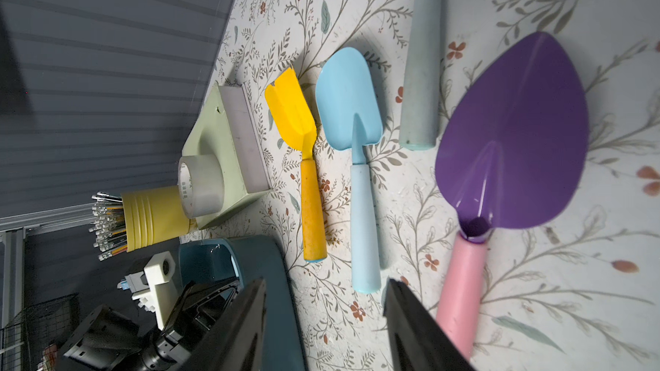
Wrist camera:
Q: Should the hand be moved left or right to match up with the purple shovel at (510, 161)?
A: From what I can see, right.
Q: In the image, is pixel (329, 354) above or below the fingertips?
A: Pixel (329, 354) appears below the fingertips in the image.
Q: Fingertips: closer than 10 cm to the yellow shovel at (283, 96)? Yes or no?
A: no
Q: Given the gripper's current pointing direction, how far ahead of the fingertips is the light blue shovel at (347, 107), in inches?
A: Close to 6.7 in.
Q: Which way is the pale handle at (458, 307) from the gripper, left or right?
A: My answer: right.
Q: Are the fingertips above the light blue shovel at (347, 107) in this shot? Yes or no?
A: No.
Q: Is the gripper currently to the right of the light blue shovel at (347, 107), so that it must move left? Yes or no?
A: no
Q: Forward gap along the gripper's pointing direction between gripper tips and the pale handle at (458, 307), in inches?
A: About 1.5 in, forward only.
